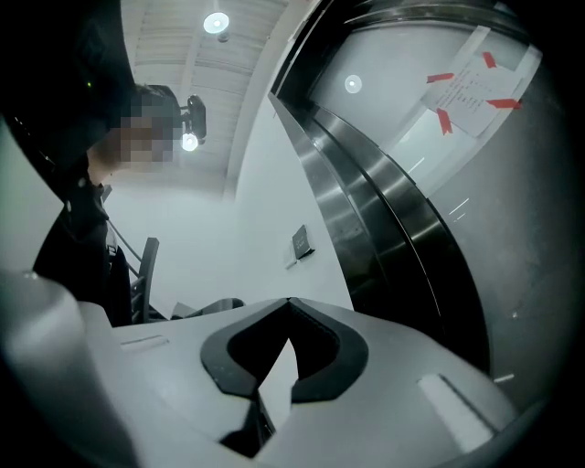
The z-distance from the camera to the surface at (207, 240) is 3.25 m.
Between the surface at (388, 167) and the surface at (169, 242), the nearer to the camera turns out to be the surface at (388, 167).
The camera sees the surface at (239, 143) at a depth of 3.68 m.
Seen from the camera, of the surface at (308, 197) and the surface at (167, 254) the further one is the surface at (167, 254).
The range from the camera to the surface at (293, 217) is 0.55 m.
The surface at (169, 242) lies at a distance from the surface at (239, 143) of about 3.49 m.
Measured in 3D, the distance from the surface at (388, 167) to the surface at (167, 254) is 4.21 m.
